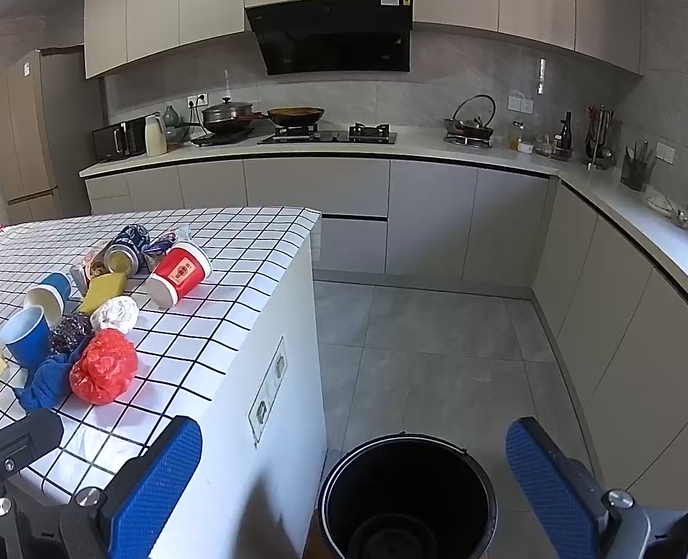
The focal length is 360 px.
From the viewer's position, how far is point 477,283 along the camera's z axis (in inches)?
76.65

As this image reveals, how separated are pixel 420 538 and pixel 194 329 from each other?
54.9cm

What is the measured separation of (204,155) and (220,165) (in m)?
0.117

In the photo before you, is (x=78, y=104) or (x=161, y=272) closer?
(x=161, y=272)

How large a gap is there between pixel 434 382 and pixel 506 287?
82.4cm

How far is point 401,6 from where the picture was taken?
144.4cm

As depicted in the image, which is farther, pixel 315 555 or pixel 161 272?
pixel 315 555

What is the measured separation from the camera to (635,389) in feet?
2.709

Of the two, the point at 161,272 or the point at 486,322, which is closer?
the point at 161,272

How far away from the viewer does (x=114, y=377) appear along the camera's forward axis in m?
0.294

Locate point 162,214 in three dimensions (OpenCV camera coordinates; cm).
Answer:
(-43.2, -16.3, 78.2)

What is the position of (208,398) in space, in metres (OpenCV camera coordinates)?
(-0.136, 0.116, 0.331)

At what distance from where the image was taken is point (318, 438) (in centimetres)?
101.8

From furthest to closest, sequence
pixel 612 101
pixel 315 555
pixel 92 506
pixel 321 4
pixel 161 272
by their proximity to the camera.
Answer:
pixel 612 101 → pixel 321 4 → pixel 315 555 → pixel 161 272 → pixel 92 506

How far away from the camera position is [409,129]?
6.810 ft

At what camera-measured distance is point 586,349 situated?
120.2 cm

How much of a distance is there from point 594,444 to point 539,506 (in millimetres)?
1387

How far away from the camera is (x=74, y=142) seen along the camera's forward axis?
76.49 inches

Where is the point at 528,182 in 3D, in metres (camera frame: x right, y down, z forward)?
(0.903, -0.501, 1.593)

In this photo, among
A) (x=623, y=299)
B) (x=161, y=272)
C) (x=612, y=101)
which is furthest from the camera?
(x=612, y=101)

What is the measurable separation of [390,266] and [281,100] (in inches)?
49.92

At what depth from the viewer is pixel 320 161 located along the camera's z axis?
1.743 metres

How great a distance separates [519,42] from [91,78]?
2.899 meters
